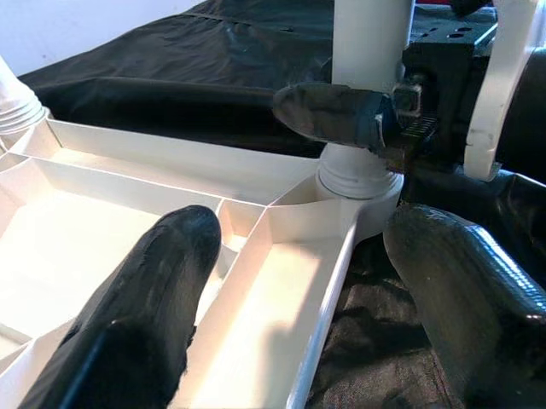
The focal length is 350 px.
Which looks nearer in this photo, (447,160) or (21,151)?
(447,160)

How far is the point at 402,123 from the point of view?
151mm

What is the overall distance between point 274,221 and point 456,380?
152 millimetres

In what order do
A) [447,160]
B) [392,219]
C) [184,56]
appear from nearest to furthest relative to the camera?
1. [392,219]
2. [447,160]
3. [184,56]

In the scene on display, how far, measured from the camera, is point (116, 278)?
0.214ft

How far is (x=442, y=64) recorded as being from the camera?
13.5 cm

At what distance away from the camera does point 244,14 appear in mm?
551

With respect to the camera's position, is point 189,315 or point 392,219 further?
point 392,219

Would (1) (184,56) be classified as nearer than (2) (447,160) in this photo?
No

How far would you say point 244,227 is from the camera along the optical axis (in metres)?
0.219

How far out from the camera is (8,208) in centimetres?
24.8

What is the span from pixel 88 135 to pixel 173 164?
0.273 ft

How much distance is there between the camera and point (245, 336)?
179mm

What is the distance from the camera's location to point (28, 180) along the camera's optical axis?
0.261 metres

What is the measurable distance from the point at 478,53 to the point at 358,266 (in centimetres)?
13.3

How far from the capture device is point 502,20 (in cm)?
11.5

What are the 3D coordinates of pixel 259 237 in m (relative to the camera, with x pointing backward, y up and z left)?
(-0.204, -0.020, 0.011)

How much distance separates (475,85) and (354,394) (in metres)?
0.145

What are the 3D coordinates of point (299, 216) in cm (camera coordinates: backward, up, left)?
(-21.3, -0.7, -1.3)

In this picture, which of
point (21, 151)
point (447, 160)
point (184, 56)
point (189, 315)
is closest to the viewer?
point (189, 315)

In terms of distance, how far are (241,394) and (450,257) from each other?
12.7 centimetres

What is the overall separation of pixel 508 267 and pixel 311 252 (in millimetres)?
152

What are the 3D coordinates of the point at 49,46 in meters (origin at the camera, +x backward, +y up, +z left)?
(-0.472, 0.216, 0.315)
